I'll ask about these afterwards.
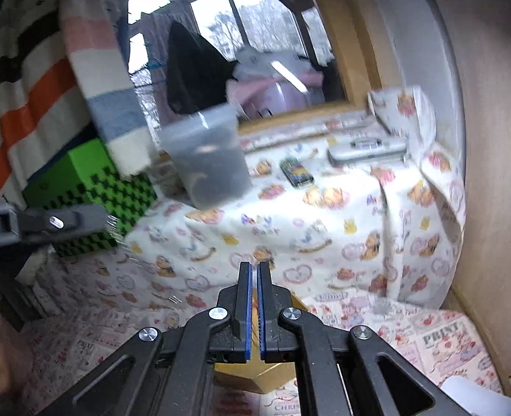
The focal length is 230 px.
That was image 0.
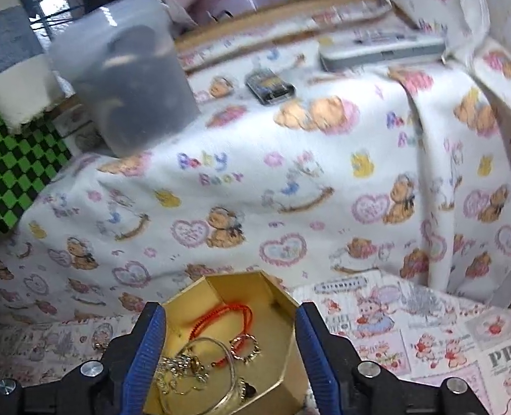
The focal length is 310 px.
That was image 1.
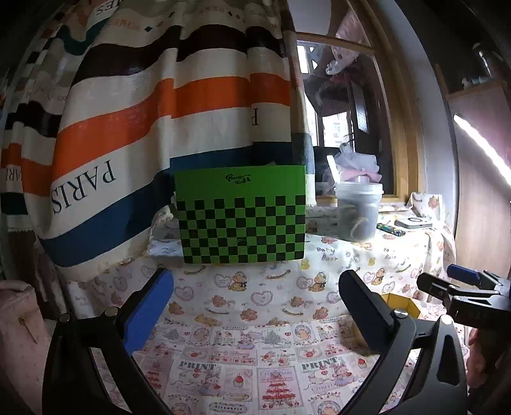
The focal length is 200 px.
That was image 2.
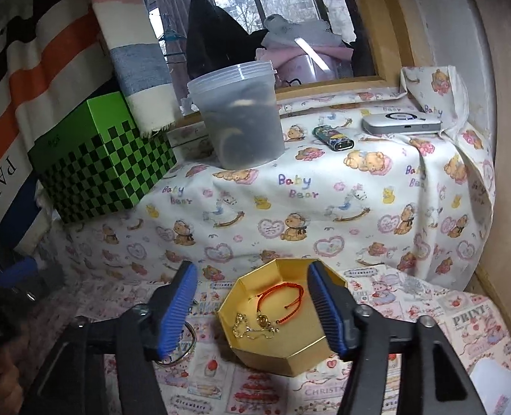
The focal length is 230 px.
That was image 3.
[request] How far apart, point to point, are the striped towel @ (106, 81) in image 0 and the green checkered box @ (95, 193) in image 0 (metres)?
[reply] 0.147 meters
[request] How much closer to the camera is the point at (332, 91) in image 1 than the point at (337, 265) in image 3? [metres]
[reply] 0.090 meters
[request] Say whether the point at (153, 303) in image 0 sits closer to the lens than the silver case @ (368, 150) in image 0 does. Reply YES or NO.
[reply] NO
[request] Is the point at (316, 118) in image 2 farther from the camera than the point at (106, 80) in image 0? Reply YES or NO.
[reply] YES
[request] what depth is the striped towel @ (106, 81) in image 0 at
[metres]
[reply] 0.214 meters
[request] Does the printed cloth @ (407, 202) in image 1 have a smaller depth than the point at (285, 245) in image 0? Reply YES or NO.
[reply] YES
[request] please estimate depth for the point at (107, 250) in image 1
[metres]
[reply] 0.236 meters
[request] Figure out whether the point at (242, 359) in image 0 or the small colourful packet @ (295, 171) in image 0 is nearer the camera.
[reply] the point at (242, 359) in image 0
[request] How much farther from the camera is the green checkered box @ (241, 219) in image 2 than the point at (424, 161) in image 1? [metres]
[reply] 0.077 meters
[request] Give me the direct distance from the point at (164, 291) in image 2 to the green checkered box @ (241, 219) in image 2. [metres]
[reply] 0.170 meters
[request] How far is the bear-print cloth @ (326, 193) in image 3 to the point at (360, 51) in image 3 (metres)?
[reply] 0.303 meters
